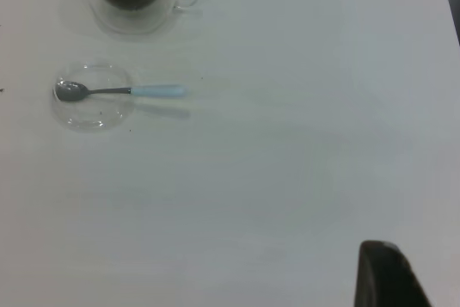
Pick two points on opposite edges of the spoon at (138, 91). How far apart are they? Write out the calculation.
True span ≈ 13.6 cm
Endpoints: (55, 91), (185, 91)
Span in the image = 185 - 55 = 130 px
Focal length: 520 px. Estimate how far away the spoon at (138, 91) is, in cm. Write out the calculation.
Distance = focal length · true span / span in the image = 520 · 13.6 / 130 = 54.4 cm
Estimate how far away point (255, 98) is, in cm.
56.9
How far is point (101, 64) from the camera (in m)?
0.587
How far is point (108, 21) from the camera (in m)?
0.618
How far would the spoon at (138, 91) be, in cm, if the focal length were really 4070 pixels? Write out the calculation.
Distance = focal length · true span / span in the image = 4070 · 13.6 / 130 = 425.8 cm
